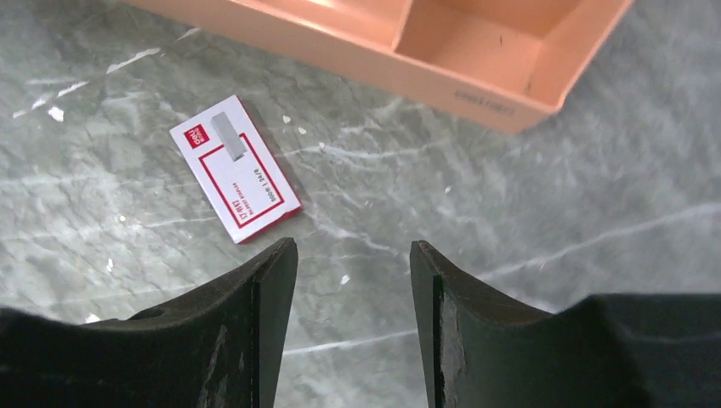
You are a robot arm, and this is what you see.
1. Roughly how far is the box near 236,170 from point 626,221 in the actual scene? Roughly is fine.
22 centimeters
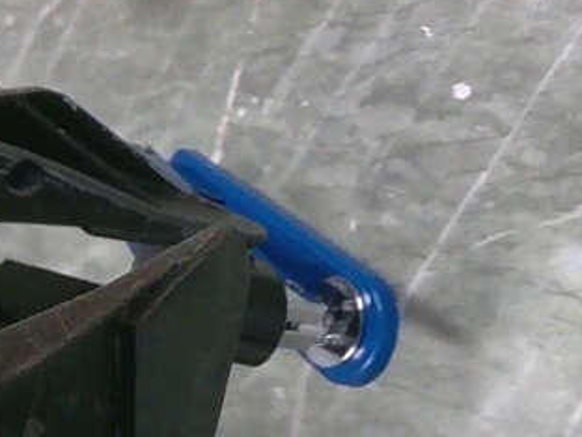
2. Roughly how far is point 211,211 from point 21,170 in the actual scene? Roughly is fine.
6 centimeters
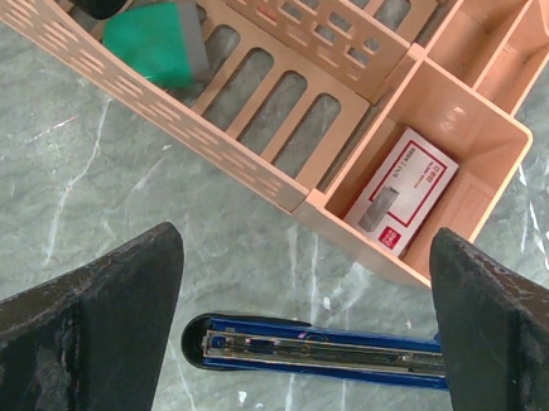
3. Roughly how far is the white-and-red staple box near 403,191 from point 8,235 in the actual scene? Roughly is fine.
21 centimeters
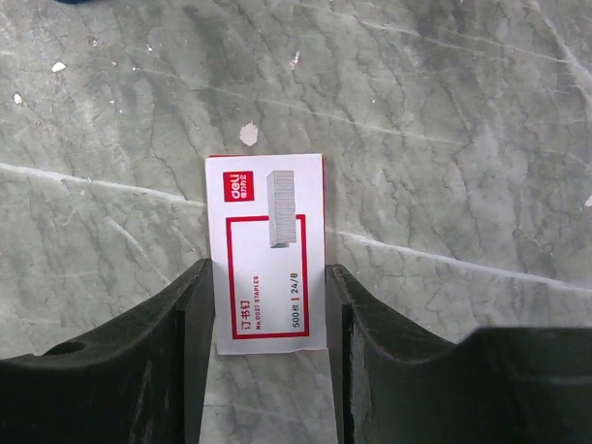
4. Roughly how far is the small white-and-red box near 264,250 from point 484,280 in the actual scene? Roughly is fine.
9 centimeters
